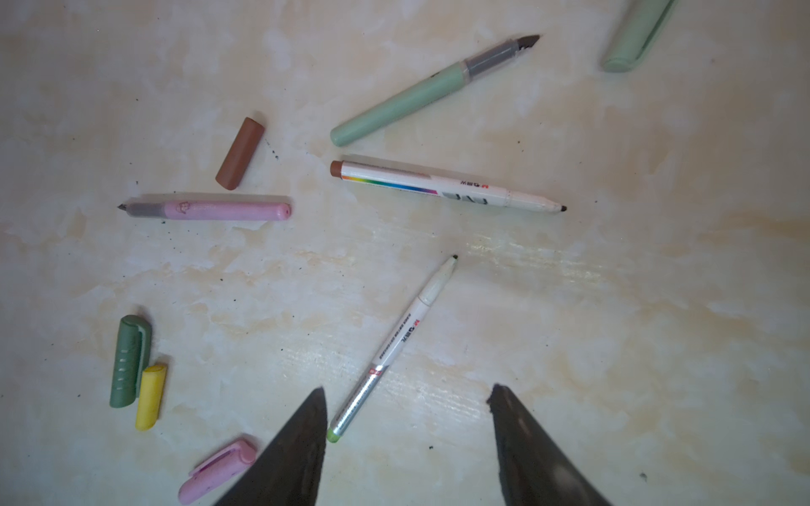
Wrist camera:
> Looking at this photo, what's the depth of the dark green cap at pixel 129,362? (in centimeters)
~19.0 centimeters
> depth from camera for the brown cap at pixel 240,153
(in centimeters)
~17.1 centimeters
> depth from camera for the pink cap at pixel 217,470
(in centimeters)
~18.3 centimeters
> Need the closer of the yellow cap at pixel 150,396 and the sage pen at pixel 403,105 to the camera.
the sage pen
